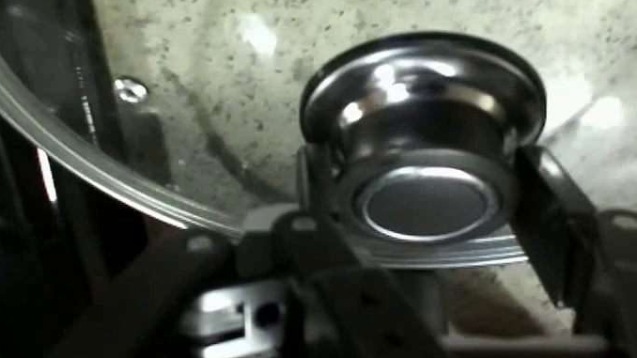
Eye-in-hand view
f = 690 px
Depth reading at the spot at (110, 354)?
9.3 cm

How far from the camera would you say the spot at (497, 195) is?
15.1 cm

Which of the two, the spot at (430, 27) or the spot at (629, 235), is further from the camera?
The spot at (430, 27)

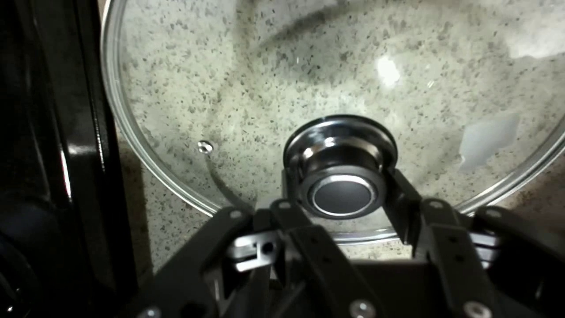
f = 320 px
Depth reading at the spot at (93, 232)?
32.2 cm

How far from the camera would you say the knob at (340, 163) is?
15.1 cm

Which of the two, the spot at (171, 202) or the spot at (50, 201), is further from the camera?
The spot at (171, 202)

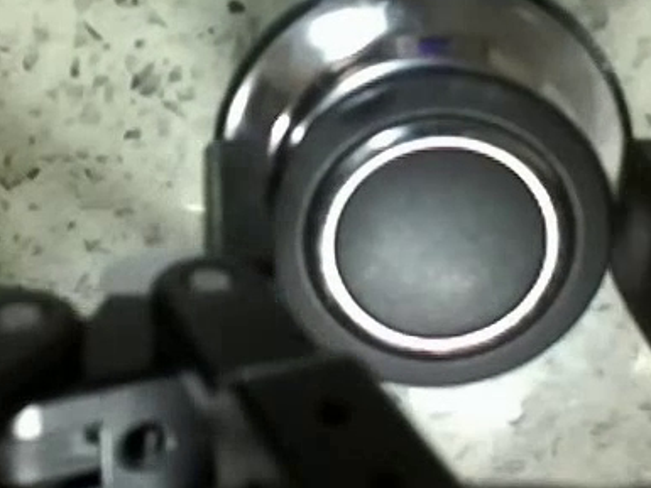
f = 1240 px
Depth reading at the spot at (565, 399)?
24.1 cm

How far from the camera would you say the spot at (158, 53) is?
21.0 cm

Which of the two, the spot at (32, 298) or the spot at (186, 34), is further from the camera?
The spot at (186, 34)

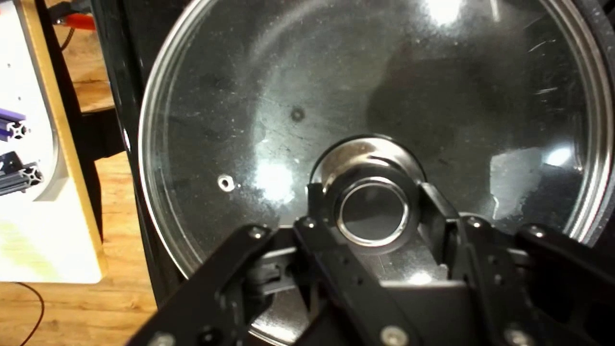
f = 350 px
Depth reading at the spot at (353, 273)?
9.2 cm

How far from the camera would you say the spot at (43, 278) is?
55.4 cm

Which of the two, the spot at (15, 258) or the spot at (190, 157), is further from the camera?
The spot at (15, 258)

